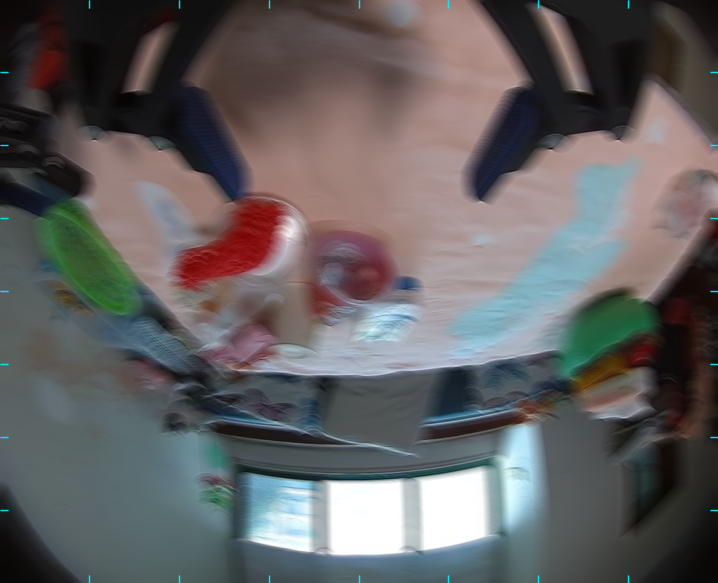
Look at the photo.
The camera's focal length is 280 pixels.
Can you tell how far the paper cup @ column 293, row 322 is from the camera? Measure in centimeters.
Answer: From the viewpoint of this photo, the paper cup @ column 293, row 322 is 32.8 cm away.
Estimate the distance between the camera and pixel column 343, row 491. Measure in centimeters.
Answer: Pixel column 343, row 491 is at a depth of 163.3 cm.
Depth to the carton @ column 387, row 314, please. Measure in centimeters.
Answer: The carton @ column 387, row 314 is at a depth of 33.6 cm.
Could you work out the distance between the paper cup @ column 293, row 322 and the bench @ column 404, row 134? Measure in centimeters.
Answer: The real-world distance between the paper cup @ column 293, row 322 and the bench @ column 404, row 134 is approximately 24.3 cm.
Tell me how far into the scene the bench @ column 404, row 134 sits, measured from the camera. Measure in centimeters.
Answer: The bench @ column 404, row 134 is at a depth of 19.9 cm.
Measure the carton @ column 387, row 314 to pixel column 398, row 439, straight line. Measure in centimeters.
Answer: Between the carton @ column 387, row 314 and pixel column 398, row 439, the distance is 107.1 cm.
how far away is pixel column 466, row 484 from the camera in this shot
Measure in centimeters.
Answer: The z-distance from the camera to pixel column 466, row 484 is 157.3 cm.
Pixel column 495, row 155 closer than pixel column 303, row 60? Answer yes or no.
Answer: Yes.
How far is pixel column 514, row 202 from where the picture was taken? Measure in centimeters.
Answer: Pixel column 514, row 202 lies at roughly 25.2 cm from the camera.
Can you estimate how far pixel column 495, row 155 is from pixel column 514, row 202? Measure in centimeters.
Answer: The distance from pixel column 514, row 202 to pixel column 495, row 155 is 20.9 cm.
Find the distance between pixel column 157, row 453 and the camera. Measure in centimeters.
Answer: Pixel column 157, row 453 is at a depth of 93.7 cm.
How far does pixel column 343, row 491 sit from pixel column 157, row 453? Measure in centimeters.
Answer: The distance from pixel column 157, row 453 to pixel column 343, row 491 is 136.5 cm.
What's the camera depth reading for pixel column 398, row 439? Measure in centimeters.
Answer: The image puts pixel column 398, row 439 at a depth of 112.4 cm.
